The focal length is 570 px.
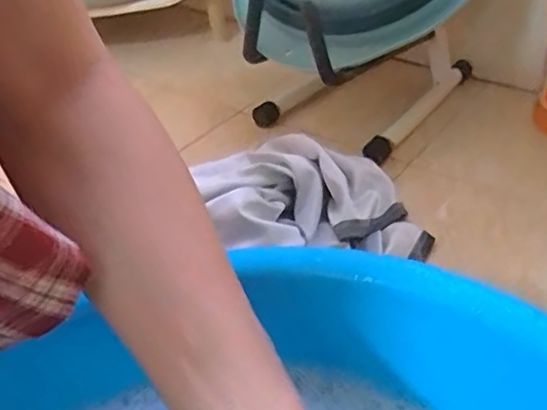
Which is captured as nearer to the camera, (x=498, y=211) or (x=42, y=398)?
(x=42, y=398)

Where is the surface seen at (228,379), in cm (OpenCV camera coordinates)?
(-2.1, 8.4, 27.8)

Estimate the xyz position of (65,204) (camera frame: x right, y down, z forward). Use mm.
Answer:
(-96, 0, 293)

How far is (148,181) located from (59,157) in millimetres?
40

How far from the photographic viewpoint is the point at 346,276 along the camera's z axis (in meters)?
0.38

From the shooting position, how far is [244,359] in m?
0.28

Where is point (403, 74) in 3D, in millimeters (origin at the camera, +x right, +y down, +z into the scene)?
(207, -207, 901)

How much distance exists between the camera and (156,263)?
29.1 centimetres

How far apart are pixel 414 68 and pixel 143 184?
0.69m

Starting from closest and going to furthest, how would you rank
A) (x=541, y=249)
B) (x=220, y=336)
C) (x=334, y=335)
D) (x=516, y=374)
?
(x=220, y=336)
(x=516, y=374)
(x=334, y=335)
(x=541, y=249)

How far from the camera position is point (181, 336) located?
28.4cm

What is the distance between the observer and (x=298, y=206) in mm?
622

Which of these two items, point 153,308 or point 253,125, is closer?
point 153,308

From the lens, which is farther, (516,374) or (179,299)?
(516,374)

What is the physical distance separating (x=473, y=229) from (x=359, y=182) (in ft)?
0.47

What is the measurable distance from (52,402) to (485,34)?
29.29 inches

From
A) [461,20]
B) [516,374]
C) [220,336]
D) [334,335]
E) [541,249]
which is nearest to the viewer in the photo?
[220,336]

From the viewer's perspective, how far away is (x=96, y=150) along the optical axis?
0.968 feet

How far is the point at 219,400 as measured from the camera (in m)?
0.28

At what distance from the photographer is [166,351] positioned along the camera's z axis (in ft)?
0.94

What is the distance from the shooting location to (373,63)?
0.73m

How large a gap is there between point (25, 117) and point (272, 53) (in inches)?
19.94
